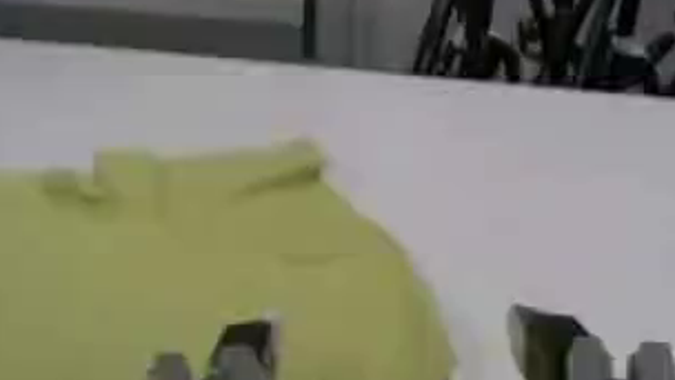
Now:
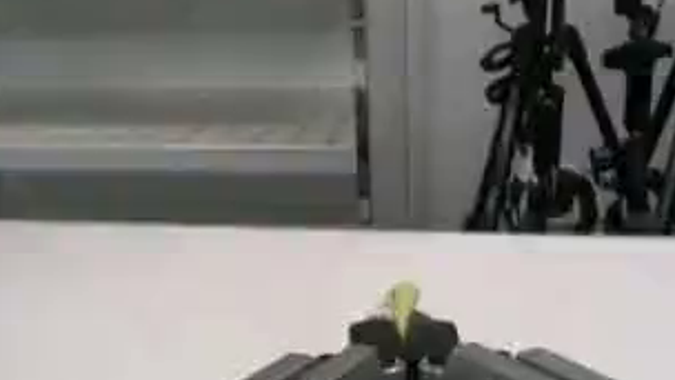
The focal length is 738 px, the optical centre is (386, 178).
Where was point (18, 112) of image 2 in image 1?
out of view
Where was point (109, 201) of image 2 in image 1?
[60, 40]
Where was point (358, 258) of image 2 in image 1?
[299, 88]
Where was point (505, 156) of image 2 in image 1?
[440, 20]
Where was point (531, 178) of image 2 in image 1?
[462, 44]
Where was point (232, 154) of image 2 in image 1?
out of view
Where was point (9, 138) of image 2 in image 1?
out of view
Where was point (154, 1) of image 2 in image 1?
out of view
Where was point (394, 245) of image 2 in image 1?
[330, 80]
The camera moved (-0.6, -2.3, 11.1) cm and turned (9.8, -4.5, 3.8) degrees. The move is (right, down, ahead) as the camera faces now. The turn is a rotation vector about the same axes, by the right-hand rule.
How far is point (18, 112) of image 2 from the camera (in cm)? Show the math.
Match in image 1: out of view, so can't triangulate
Depth ≈ 135.4 cm
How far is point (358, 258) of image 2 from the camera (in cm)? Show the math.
Match in image 1: (299, 88)
Lens distortion: small
Corrected for the turn = (299, 88) rotated by (-9.8, 4.5, -3.8) degrees = (356, 219)
Disparity in y = 219 - 258 = -39 px
Pixels from centre = 219 - 178 = 41 px
Depth = (focal length × move down - pixels from centre × move ahead) / disparity = (738 × (-2.3) - 41 × 11.1) / (-39) = (-1697.4 - 455.1) / (-39) = -2152.5 / (-39) = 55.2 cm
